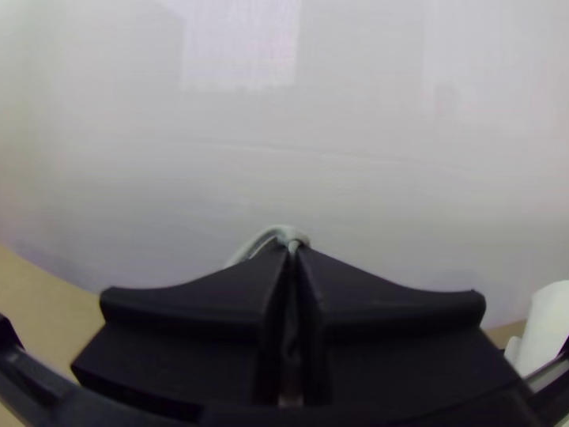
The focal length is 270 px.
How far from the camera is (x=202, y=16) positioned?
276 millimetres

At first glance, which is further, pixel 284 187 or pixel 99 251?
pixel 99 251

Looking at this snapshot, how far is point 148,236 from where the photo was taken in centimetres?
41.1

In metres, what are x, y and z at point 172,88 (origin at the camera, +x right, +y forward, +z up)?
(-0.154, 0.318, 0.164)

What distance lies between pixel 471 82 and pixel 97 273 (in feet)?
2.447

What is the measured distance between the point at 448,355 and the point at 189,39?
0.391 m

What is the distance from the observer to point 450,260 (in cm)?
38.9

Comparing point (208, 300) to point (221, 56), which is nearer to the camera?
point (208, 300)

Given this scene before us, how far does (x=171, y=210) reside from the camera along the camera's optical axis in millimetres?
388

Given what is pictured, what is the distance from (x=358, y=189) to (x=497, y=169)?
0.778 ft

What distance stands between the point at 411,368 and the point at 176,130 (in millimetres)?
376

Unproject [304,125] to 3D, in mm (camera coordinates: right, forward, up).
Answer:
(25, 327, 110)

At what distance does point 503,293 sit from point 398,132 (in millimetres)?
434

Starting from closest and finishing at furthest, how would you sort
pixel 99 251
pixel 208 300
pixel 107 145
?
pixel 208 300
pixel 107 145
pixel 99 251

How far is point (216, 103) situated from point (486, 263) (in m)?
0.519

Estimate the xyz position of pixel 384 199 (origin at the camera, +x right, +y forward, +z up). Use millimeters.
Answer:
(138, 358, 17)

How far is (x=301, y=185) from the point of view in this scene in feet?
1.175

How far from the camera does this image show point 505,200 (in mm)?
343

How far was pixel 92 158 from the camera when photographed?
0.367m

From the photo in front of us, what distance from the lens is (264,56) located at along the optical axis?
296 millimetres

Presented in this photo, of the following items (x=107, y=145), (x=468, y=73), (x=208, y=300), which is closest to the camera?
(x=208, y=300)

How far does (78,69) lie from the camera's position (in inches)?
12.17

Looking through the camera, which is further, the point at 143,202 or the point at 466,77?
the point at 143,202
